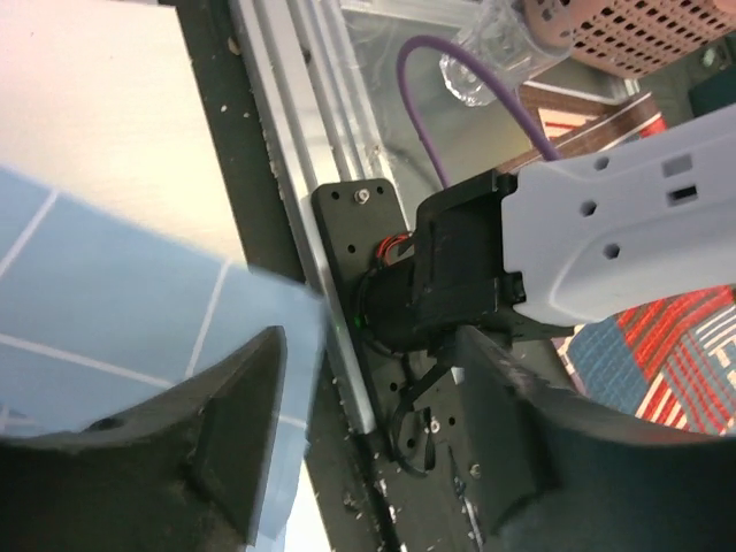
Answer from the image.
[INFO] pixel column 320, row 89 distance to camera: 34.5 centimetres
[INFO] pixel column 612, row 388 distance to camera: 44.0 centimetres
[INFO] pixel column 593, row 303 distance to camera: 17.0 centimetres
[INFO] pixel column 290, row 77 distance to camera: 33.1 centimetres
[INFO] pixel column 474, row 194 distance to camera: 19.9 centimetres
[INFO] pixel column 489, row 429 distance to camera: 10.2 centimetres
